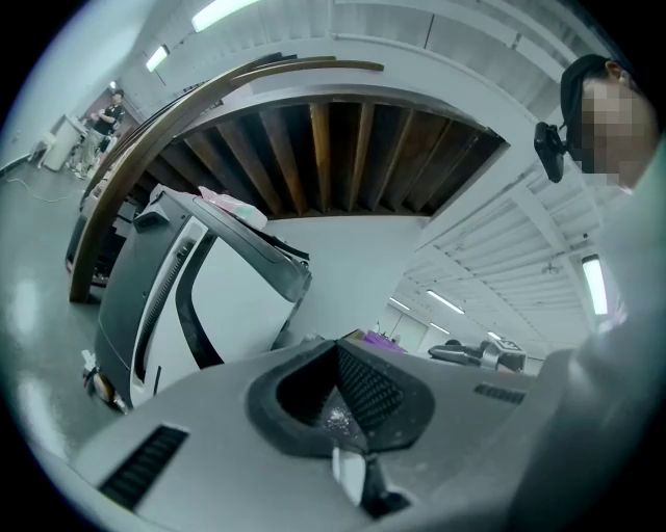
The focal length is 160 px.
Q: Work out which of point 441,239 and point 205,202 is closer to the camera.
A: Point 205,202
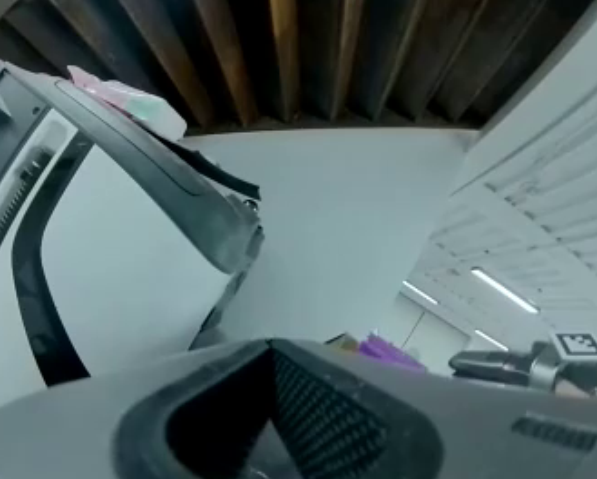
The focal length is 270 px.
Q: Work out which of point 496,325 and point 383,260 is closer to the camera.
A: Point 383,260
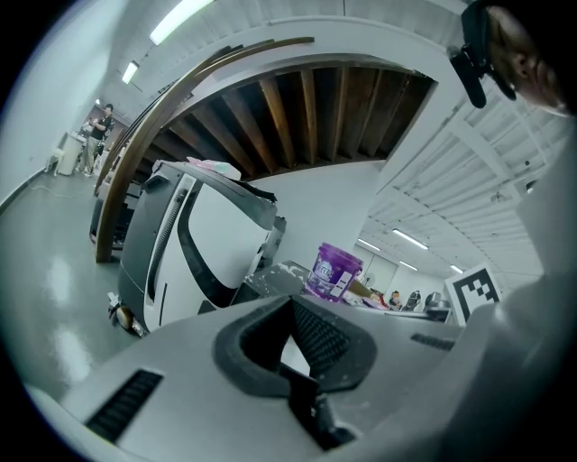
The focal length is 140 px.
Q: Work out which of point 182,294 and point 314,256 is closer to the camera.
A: Point 182,294
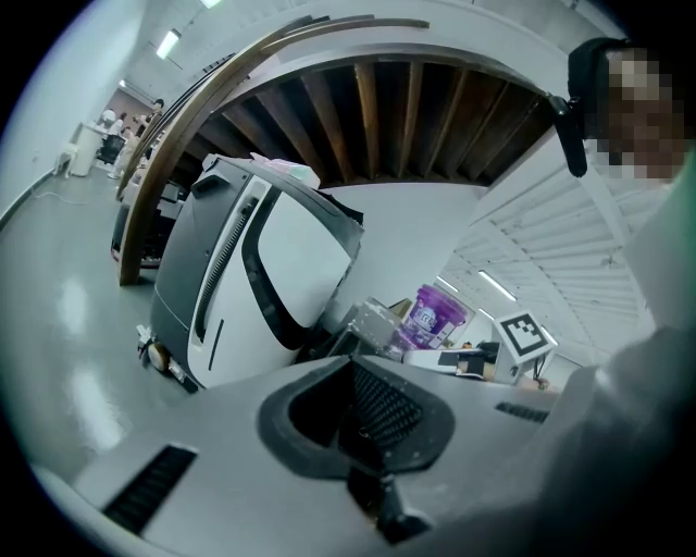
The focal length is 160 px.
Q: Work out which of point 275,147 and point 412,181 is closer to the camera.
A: Point 275,147
